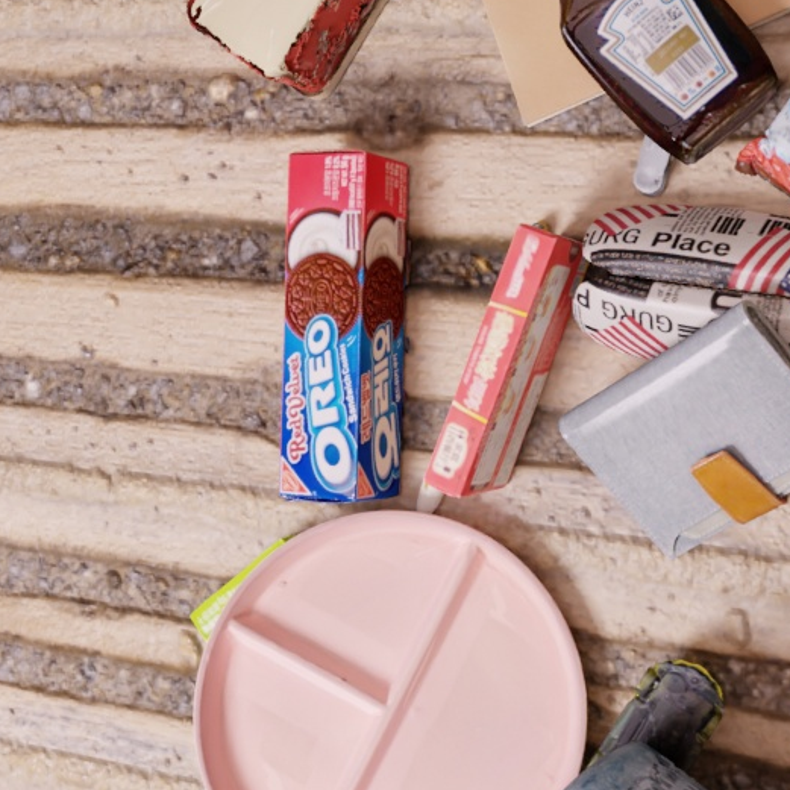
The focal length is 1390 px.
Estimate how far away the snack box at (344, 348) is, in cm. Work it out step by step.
Opposite edges: (349, 150), (340, 502)
True size ~ 21.0 cm
Size in the image = sqrt((349 - 340)**2 + (502 - 150)**2) = 352 px
Depth = focal length * true size / size in the image = 1390 * 21.0 / 352 = 82.9 cm
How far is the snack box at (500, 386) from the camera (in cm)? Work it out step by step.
Opposite edges: (535, 226), (430, 512)
True size ~ 17.1 cm
Size in the image = sqrt((535 - 430)**2 + (512 - 226)**2) = 305 px
Depth = focal length * true size / size in the image = 1390 * 17.1 / 305 = 77.9 cm
